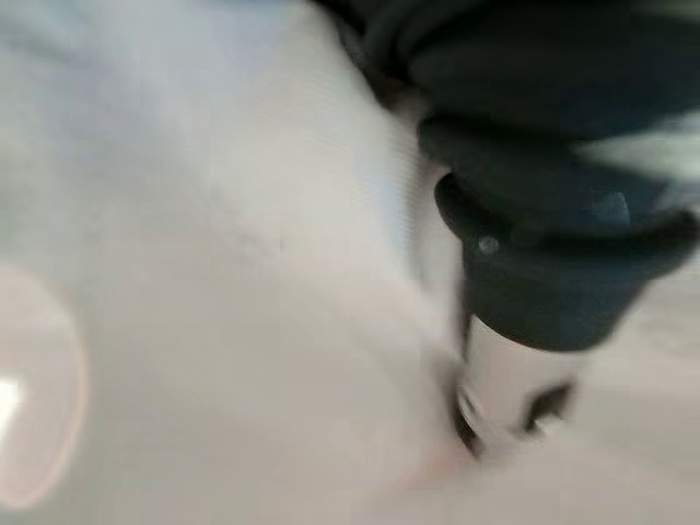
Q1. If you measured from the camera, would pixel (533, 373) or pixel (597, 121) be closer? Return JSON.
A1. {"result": "pixel (597, 121)"}

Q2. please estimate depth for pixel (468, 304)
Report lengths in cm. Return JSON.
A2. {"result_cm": 17.3}

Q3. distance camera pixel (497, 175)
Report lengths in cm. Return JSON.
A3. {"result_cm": 12.0}

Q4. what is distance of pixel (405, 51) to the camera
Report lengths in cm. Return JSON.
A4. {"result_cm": 12.6}

